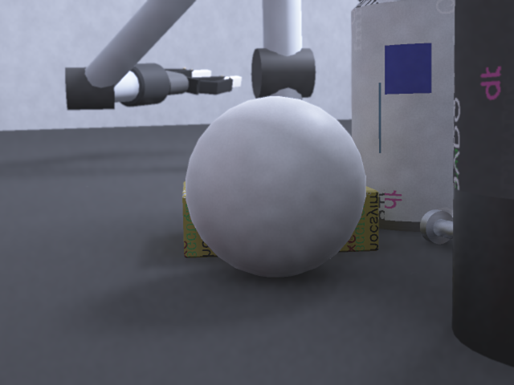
Question: Which is closest to the camera between the ball at (275,186) and the spot at (409,107)?
Answer: The ball at (275,186), I think.

Question: How far into the scene is the spot at (2,176), counting from the camera in centimeters? Roughly is fine.
Answer: Somewhere near 76 centimetres.

Question: Is the spot at (355,123) or the spot at (5,216) the nearer one?
Answer: That's the spot at (355,123).

Question: Say the depth of the spot at (373,34). (Unit: centimeters) Roughly is fine.
Answer: I'd say 36 centimetres.

